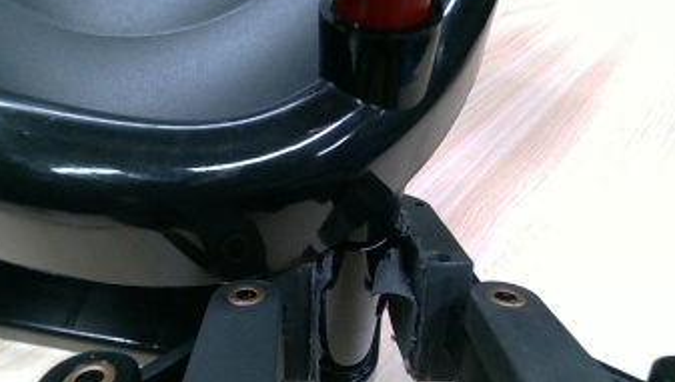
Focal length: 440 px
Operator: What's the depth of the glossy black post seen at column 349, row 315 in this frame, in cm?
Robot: 9.4
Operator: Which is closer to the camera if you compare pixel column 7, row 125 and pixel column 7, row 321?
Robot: pixel column 7, row 125
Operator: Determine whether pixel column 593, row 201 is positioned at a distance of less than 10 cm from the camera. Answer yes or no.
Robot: No
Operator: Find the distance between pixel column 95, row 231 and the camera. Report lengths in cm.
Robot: 6.1
